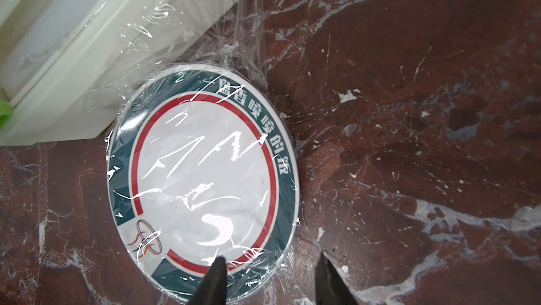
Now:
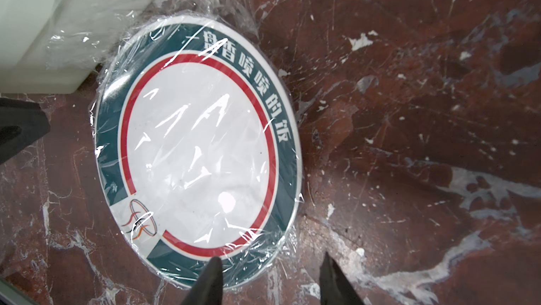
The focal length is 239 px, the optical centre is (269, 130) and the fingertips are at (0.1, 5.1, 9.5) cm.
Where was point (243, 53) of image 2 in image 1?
[252, 99]
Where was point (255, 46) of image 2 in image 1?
[263, 95]
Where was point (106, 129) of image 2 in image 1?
[119, 154]
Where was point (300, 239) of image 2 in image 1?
[294, 257]
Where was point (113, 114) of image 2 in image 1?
[128, 141]
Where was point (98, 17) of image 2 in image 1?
[133, 69]
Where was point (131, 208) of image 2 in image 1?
[137, 228]
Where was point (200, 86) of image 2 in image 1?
[214, 122]
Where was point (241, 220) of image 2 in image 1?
[244, 240]
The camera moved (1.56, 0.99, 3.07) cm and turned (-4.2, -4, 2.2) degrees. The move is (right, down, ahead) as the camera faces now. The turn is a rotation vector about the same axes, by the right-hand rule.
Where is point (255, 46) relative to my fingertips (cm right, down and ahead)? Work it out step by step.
In image 1: (263, 95)
Lens distortion: small, but non-square pixels can throw off triangulation
Estimated depth ≈ 14.4 cm
Right of the camera ≈ -0.8 cm
Down from the camera ≈ -4.7 cm
From the fingertips = (right, down, depth) − fingertips = (-0.8, -4.7, 14.4) − (0.1, 5.1, 9.5) = (-0.9, -9.8, 4.9) cm
Between the fingers? no
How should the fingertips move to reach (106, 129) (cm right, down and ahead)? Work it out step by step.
In image 1: (119, 154)
Lens distortion: small
Corrected for the turn = (119, 154) rotated by (4.2, 4, -2.2) degrees = (143, 141)
Disparity in x = 143 − 106 = 37 px
Pixels from centre = 143 − 269 = -126 px
Depth = (focal length × move right − pixels from centre × move ahead) / disparity = (239 × 1.56 − (-126) × 3.07) / 37 = (372.84 − (-386.82)) / 37 = 759.66 / 37 = 20.5 cm
Right of the camera = (x − centre x) × depth / focal length = (106 − 269) × 20.5 / 239 = -14.0 cm
Down from the camera = (y − centre y) × depth / focal length = (129 − 130) × 20.5 / 239 = -0.1 cm
From the fingertips = (right, down, depth) − fingertips = (-14.0, -0.1, 20.5) − (0.1, 5.1, 9.5) = (-14.1, -5.2, 11.0) cm
Between the fingers? no
